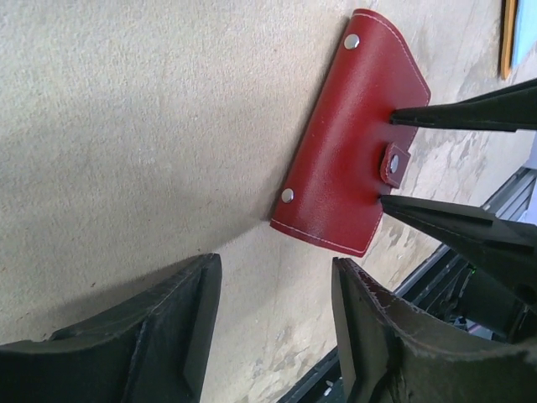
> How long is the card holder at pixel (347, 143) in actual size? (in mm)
My estimate is 106 mm.
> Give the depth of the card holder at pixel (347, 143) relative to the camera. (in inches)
Approximately 6.4 in.
